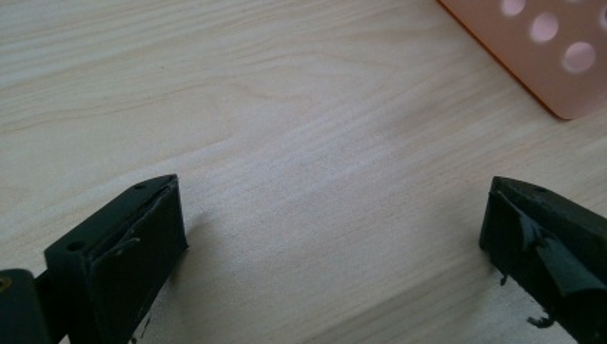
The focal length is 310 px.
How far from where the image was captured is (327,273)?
0.096 metres

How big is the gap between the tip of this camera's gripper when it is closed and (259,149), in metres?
0.030

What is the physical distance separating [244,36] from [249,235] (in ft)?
0.298

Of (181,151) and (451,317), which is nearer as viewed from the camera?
(451,317)

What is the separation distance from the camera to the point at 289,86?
12.7 cm

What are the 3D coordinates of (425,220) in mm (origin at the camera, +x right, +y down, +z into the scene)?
(41, 16, 103)

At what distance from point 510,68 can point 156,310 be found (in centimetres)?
15.6

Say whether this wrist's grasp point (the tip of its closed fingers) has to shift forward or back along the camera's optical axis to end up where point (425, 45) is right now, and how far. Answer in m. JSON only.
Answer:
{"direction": "forward", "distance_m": 0.023}

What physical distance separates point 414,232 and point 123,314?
3.26 inches

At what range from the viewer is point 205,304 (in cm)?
9.2

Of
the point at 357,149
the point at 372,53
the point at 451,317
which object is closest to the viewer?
the point at 451,317

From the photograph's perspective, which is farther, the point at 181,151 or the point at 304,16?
the point at 304,16

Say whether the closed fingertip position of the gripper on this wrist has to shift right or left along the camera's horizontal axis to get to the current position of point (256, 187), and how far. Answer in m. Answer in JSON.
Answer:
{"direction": "left", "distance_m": 0.026}

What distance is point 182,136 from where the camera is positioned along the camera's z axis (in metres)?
0.117

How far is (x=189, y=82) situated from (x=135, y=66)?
0.027 metres

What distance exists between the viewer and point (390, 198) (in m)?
0.106

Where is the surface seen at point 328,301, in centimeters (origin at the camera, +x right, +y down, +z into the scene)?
(0.7, 3.9, 9.2)

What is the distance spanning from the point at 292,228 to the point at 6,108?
12.5 centimetres

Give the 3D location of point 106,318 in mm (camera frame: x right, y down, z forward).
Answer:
(-38, 28, 59)

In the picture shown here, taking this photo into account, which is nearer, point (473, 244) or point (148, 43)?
point (473, 244)

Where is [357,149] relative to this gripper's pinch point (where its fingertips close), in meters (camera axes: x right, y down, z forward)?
(0.010, -0.016, 0.001)

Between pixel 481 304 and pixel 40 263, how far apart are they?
0.449ft

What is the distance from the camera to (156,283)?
0.246 ft

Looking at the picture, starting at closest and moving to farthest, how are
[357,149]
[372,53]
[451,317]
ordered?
[451,317]
[357,149]
[372,53]

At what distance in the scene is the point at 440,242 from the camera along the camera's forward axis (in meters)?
0.100

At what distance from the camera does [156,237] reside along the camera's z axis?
74 mm

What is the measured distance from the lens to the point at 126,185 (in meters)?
0.108
